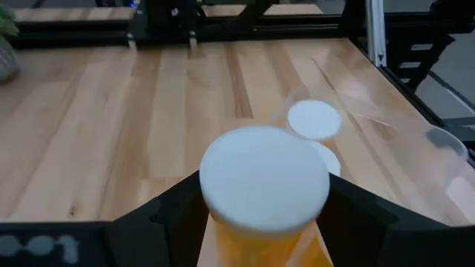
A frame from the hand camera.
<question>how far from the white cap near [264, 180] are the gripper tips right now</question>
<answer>The fingertips are 30 mm from the white cap near [264, 180].</answer>
